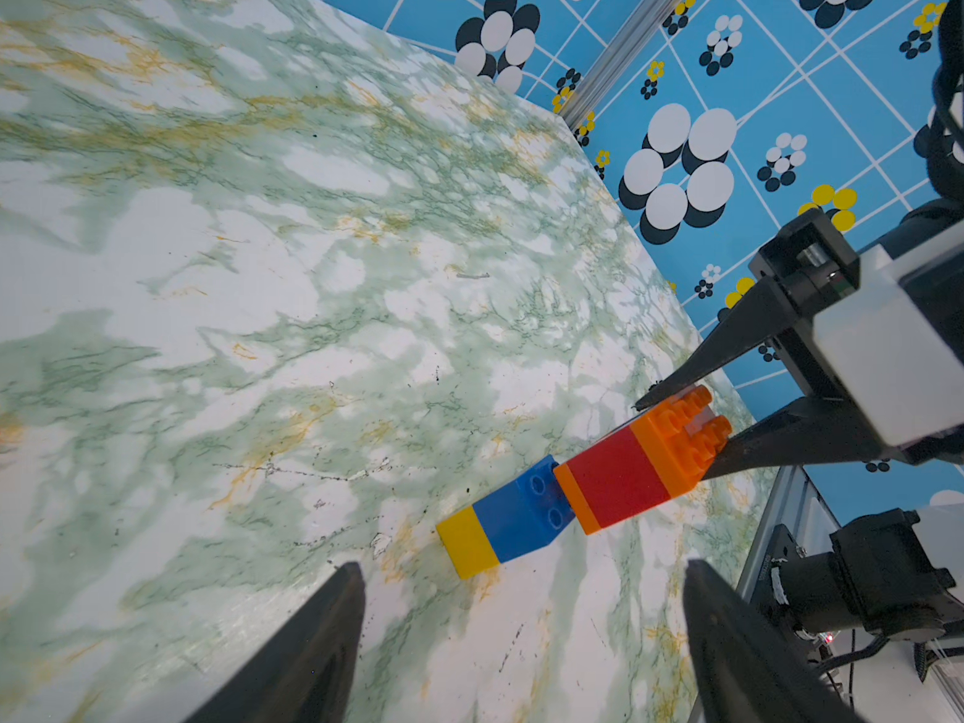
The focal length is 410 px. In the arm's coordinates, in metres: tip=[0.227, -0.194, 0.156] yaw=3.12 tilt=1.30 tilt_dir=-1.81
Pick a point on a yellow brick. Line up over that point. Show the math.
Yellow brick: at (469, 549)
Going straight down, the gripper lands at: (308, 667)
Offset right in the image ~ 0.062 m
Offset up in the image ~ 0.053 m
Image right, in the arm's axes = (cos(yaw), sin(yaw)) = (cos(3.12), sin(3.12)) = (-1.000, 0.022)
Image up, in the arm's axes = (-sin(yaw), cos(yaw)) = (-0.022, -1.000)
Move = offset right * image right + offset up * image up = 0.062 * (-1.000, 0.022) + 0.053 * (-0.022, -1.000) = (-0.063, -0.052) m
Target = tip + move = (0.227, -0.194) + (-0.063, -0.052) = (0.164, -0.246) m
Distance to move = sqrt((-0.063)**2 + (-0.052)**2) = 0.082 m
Lined up already (within 0.02 m)? 0.082 >= 0.02, so no
